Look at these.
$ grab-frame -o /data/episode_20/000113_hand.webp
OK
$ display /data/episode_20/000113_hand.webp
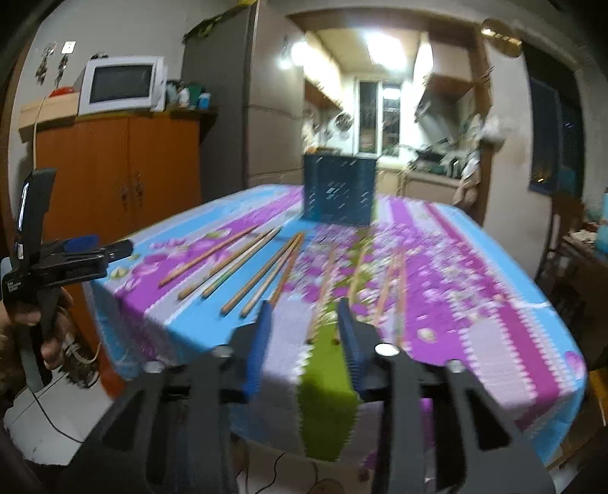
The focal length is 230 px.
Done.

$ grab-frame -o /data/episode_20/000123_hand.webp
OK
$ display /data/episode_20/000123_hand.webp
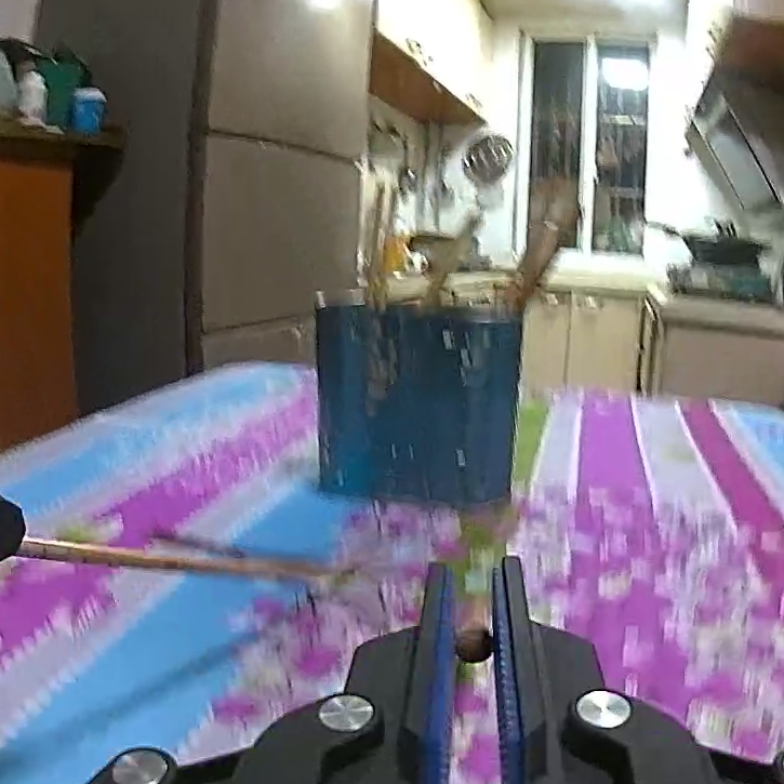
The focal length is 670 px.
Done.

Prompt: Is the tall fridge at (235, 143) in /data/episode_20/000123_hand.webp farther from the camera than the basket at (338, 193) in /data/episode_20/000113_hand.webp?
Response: yes

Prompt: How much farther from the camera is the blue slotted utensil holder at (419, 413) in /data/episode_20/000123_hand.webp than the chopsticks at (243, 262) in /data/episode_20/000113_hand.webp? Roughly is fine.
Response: 14 cm

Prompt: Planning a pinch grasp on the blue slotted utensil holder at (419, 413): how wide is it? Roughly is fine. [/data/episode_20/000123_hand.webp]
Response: around 14 cm

